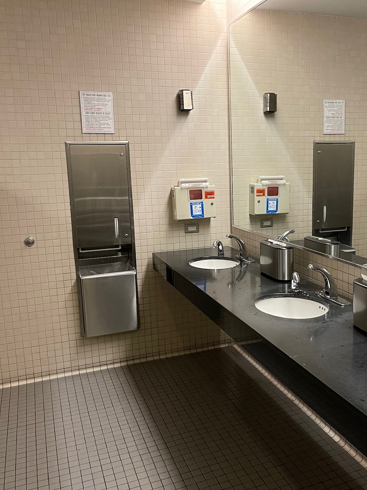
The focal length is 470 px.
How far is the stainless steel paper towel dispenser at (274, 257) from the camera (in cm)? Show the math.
Edge pixels: (278, 241), (278, 280)
Physical size ~ 21.8 cm
Size in the image = 280 - 241 = 39 px
Depth = focal length * physical size / size in the image = 470 * 21.8 / 39 = 262.7 cm
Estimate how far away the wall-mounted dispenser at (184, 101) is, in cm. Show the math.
Edge pixels: (184, 89), (186, 111)
Physical size ~ 15.1 cm
Size in the image = sqrt((186 - 184)**2 + (111 - 89)**2) = 22 px
Depth = focal length * physical size / size in the image = 470 * 15.1 / 22 = 322.6 cm
